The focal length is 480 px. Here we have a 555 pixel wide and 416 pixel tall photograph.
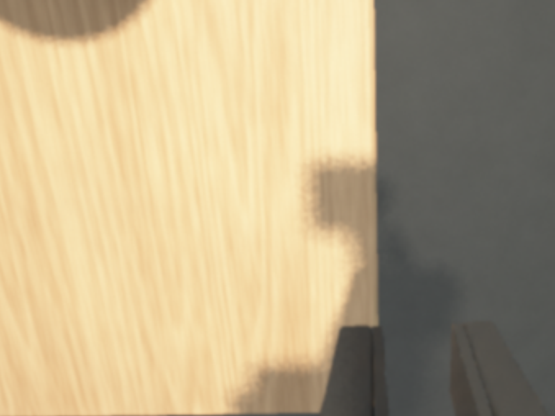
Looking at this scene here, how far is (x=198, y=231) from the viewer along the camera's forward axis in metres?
0.22

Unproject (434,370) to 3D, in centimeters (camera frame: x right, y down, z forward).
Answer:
(32.9, 34.0, 97.8)

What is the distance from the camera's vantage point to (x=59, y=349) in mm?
255

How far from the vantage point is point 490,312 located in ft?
2.98

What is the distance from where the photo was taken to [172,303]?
23.5 centimetres

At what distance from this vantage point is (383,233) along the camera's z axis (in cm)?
88.8

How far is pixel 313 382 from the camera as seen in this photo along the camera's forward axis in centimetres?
23.9

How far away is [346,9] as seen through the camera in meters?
0.17

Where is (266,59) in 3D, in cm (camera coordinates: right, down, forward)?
(-0.4, -5.8, 18.7)

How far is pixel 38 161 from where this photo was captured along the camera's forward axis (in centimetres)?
22.0

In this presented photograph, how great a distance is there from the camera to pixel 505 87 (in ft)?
2.46

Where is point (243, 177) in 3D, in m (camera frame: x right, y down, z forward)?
(-0.013, -0.013, 0.207)
